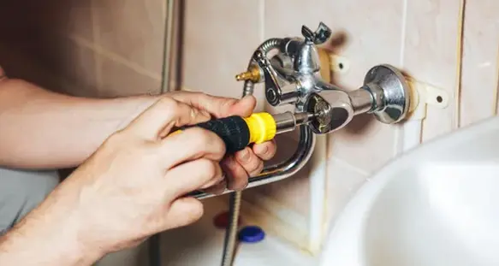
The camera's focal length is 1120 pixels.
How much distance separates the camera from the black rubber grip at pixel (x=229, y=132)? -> about 100.8 cm
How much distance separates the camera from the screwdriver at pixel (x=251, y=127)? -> about 103.0 cm
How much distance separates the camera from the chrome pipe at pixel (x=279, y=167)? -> about 119.4 cm
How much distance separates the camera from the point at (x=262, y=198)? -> about 151.2 cm
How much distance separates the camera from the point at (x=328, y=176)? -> about 137.4 cm
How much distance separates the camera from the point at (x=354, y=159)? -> about 131.9 cm
